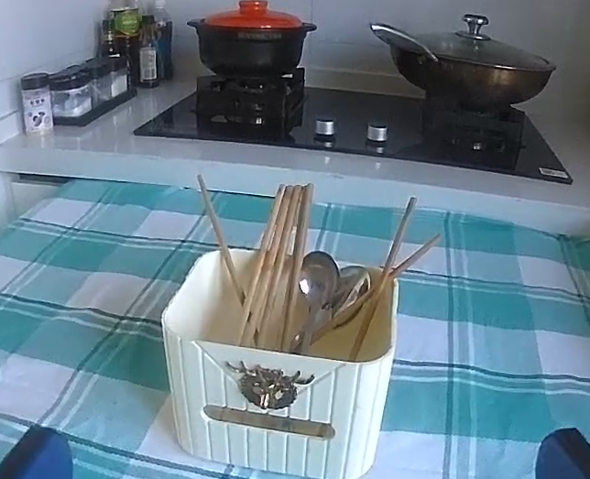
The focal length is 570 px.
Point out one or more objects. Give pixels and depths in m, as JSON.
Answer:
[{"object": "lidded wok", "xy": [472, 63], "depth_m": 0.871}, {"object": "orange lid", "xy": [251, 17], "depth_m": 1.010}, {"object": "cream ribbed utensil holder", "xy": [281, 395], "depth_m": 0.372}, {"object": "gas hob", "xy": [355, 127], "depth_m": 1.022}]

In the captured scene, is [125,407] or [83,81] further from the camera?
[83,81]

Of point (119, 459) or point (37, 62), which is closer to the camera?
point (119, 459)

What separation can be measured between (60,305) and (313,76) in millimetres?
927

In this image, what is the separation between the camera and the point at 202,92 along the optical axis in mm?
1059

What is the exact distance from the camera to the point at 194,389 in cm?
39.0

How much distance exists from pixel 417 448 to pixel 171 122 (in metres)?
0.768

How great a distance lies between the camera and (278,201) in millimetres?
481

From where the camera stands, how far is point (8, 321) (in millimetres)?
569

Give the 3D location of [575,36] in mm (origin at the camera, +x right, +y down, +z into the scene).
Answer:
(663, -490, 1159)

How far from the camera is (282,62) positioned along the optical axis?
1050 millimetres

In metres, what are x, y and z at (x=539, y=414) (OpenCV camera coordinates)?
(0.227, 0.161, 0.472)

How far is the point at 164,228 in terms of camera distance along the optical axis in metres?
0.769

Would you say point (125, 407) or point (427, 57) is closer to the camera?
point (125, 407)

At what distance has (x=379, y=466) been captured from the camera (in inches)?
16.70

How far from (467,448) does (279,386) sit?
0.188 metres

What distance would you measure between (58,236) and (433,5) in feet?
3.190

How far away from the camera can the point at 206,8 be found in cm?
131.0
